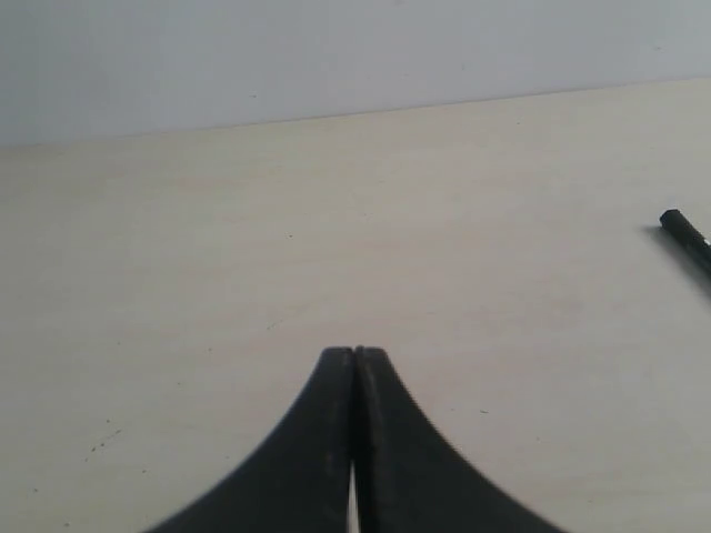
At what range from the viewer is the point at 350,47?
2.012 ft

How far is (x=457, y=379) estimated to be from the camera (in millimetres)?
326

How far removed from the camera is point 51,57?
1.929 feet

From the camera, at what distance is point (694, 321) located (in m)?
0.349

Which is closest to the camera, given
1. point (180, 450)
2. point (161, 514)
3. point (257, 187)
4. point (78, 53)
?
point (161, 514)

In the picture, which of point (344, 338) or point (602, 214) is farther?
point (602, 214)

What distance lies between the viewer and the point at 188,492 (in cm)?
28.1

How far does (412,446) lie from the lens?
0.079 m

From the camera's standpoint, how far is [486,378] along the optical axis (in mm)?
325

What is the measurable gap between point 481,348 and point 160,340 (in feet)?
0.696

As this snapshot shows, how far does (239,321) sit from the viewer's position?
379 millimetres

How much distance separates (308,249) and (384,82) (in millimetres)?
287

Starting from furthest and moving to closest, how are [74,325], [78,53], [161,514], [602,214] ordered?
1. [78,53]
2. [602,214]
3. [74,325]
4. [161,514]

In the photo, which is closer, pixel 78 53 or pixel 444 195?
pixel 444 195

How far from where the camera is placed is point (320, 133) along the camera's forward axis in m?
0.620

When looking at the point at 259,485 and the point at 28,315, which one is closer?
the point at 259,485

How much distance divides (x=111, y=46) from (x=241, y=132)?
0.159m

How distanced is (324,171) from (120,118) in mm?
268

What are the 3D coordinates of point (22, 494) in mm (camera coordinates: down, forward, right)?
(132, 288, -173)

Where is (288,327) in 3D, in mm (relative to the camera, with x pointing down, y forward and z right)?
(58, 371, -44)

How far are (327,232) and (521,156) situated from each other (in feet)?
0.719

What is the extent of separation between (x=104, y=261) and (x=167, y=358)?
5.37 inches

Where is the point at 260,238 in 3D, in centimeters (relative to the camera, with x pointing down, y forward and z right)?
(-0.3, 45.9, -7.8)
